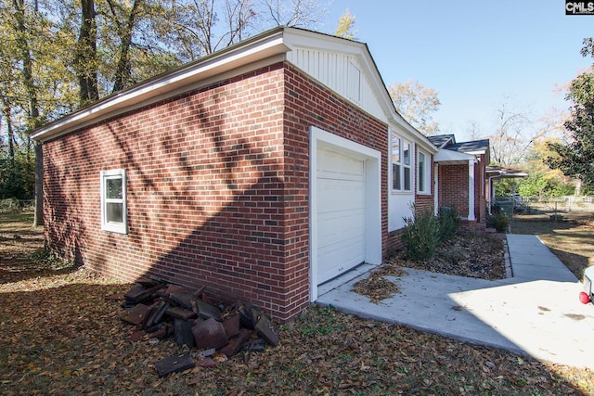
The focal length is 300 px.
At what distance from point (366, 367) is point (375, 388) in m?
0.29

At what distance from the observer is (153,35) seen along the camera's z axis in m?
13.0

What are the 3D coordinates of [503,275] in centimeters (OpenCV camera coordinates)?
(435, 164, 627)

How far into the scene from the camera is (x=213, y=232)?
15.0 ft

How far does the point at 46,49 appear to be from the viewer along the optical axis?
413 inches

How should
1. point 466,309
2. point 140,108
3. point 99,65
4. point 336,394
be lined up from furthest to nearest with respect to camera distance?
point 99,65 > point 140,108 > point 466,309 > point 336,394

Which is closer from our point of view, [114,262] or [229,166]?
[229,166]

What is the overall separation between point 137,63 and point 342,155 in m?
11.5

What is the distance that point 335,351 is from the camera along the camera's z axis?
3.32 metres

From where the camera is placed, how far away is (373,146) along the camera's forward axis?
6.54 m

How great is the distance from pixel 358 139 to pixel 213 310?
4.01 metres

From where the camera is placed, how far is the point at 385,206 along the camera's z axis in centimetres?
709

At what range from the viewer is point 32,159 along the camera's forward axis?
25219mm

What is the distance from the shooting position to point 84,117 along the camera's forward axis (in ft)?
21.7

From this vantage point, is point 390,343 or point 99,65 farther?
point 99,65

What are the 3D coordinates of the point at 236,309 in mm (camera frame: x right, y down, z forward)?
(-786, 1441, 3854)

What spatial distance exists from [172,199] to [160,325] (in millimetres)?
2123

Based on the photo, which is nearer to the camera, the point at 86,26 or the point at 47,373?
the point at 47,373

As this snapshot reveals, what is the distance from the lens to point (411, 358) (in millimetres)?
3137

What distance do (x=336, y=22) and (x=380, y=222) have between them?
16.4m

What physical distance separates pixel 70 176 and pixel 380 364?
850 cm

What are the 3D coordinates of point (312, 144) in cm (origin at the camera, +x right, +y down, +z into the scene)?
(22, -79, 435)

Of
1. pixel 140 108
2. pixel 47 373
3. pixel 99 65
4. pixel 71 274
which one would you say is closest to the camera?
pixel 47 373
